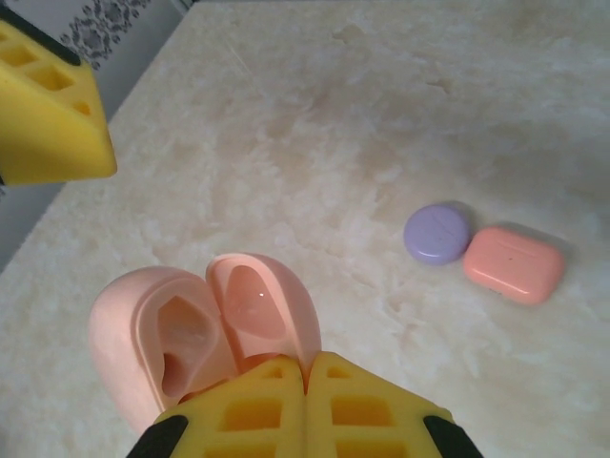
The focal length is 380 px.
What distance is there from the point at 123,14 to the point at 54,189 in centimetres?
32.9

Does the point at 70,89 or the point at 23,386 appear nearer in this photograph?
the point at 70,89

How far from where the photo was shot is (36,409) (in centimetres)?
42.0

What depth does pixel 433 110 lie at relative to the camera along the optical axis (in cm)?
35.6

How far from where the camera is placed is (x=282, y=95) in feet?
1.50

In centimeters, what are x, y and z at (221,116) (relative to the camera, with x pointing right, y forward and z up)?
(-11.0, 49.4, 15.3)

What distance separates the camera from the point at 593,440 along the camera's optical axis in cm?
21.7

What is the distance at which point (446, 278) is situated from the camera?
28.9 cm

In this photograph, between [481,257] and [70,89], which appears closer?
[70,89]

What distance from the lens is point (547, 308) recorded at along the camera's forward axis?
0.827ft

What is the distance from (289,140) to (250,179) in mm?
62

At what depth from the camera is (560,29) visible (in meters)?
0.33

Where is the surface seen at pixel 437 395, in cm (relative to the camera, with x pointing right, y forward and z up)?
(9.2, 25.9, -11.3)

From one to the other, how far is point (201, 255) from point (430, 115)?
274 millimetres

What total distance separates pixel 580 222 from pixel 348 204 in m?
0.18

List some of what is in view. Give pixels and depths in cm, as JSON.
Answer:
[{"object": "charging case", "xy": [205, 334], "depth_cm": 8.4}, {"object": "coral case", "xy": [513, 263], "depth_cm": 25.3}, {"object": "round purple case", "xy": [436, 234], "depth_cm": 28.5}, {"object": "worktop", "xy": [381, 114], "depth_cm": 38.1}]

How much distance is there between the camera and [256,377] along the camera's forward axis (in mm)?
78

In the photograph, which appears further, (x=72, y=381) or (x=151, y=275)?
(x=72, y=381)
